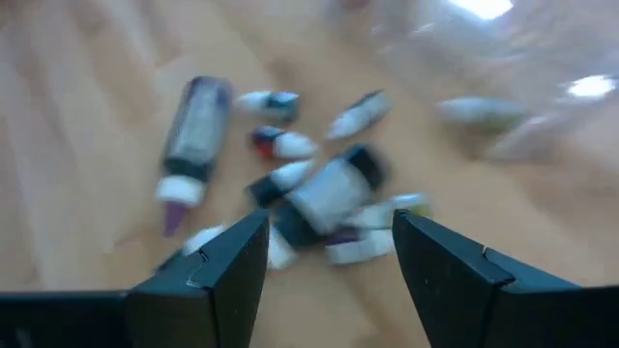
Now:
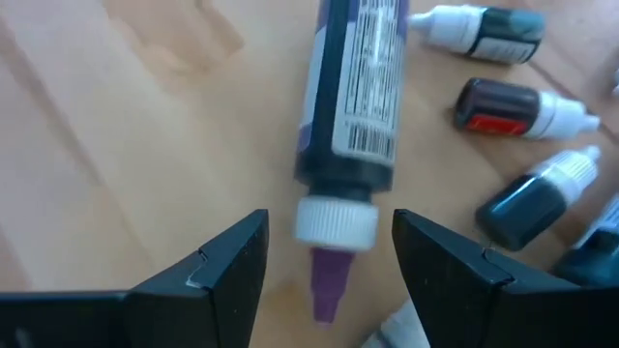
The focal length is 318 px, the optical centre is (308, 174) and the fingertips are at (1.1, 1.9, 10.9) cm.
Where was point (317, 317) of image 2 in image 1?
[166, 234]
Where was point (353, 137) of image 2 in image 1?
[186, 149]
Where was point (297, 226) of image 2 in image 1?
[160, 189]
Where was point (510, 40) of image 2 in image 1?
[279, 107]
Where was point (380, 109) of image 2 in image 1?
[201, 138]
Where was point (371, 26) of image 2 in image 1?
[203, 101]
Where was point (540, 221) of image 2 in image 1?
[268, 192]
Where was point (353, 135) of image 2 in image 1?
[185, 148]
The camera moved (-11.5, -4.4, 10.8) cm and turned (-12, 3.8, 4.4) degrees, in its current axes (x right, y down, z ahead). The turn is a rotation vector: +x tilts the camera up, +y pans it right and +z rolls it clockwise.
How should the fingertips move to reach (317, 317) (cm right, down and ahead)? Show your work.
Match in image 1: (166, 234)
Lens distortion: small
With the camera's turn undone = (166, 234) rotated by (12, -3.8, -4.4) degrees = (146, 179)
Disparity in x = 146 - 317 = -171 px
Pixels from centre = 146 - 308 = -162 px
Depth = (focal length * move right - pixels from centre * move ahead) / disparity = (318 * (-11.5) - (-162) * 10.8) / (-171) = (-3657 - (-1749.6)) / (-171) = -1907.4 / (-171) = 11.2 cm
Right of the camera = (x - centre x) * depth / focal length = (317 - 308) * 11.2 / 318 = 0.3 cm
Down from the camera = (y - centre y) * depth / focal length = (317 - 174) * 11.2 / 318 = 5.0 cm
From the fingertips = (right, down, depth) - fingertips = (0.3, 5.0, 11.2) - (1.1, 1.9, 10.9) = (-0.8, 3.1, 0.3) cm
Between the fingers? no
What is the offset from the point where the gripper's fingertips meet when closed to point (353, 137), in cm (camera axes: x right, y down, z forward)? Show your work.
Match in image 1: (186, 149)
Lens distortion: small
With the camera's turn undone = (186, 149) rotated by (12, -3.8, -4.4) degrees = (152, 89)
Disparity in x = 152 - 353 = -201 px
Pixels from centre = 152 - 308 = -156 px
Depth = (focal length * move right - pixels from centre * move ahead) / disparity = (318 * (-11.5) - (-156) * 10.8) / (-201) = (-3657 - (-1684.8)) / (-201) = -1972.2 / (-201) = 9.8 cm
Right of the camera = (x - centre x) * depth / focal length = (353 - 308) * 9.8 / 318 = 1.4 cm
Down from the camera = (y - centre y) * depth / focal length = (137 - 174) * 9.8 / 318 = -1.1 cm
From the fingertips = (right, down, depth) - fingertips = (1.4, -1.1, 9.8) - (1.1, 1.9, 10.9) = (0.3, -3.0, -1.1) cm
Between the fingers? no
